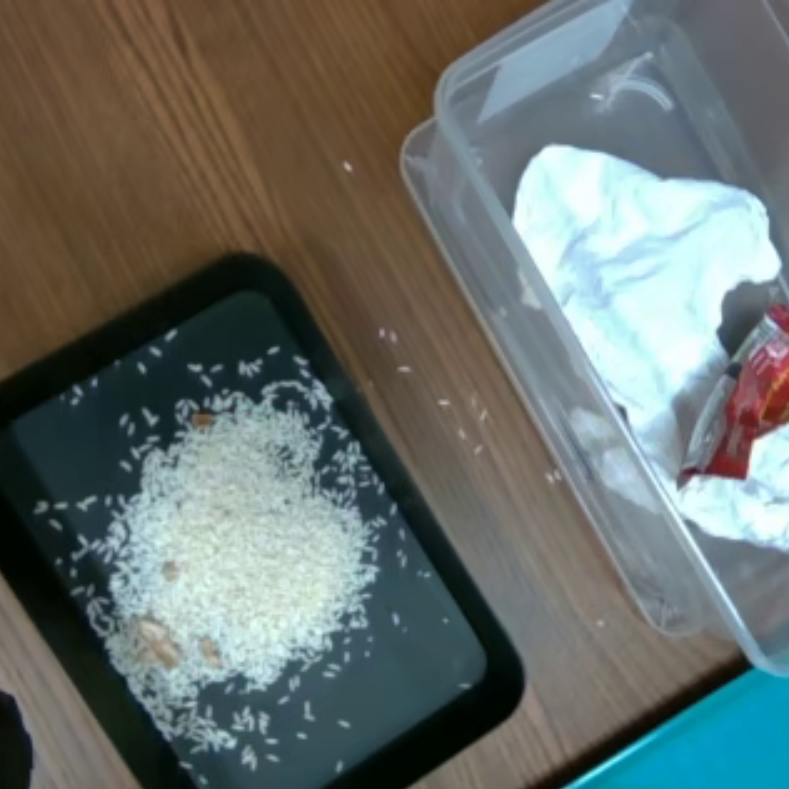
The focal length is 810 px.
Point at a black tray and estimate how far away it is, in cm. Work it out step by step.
Position in the image: (31, 445)
Edges: (69, 673), (398, 460)
Apparent size = √((398 − 69)² + (673 − 460)²) = 392 px
Actual size ≈ 20.0 cm
Distance from the camera = focal length × actual size ÷ apparent size = 810 × 20.0 ÷ 392 = 41.3 cm
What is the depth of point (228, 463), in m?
0.42
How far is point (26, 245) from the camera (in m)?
0.41
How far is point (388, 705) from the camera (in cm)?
43.7
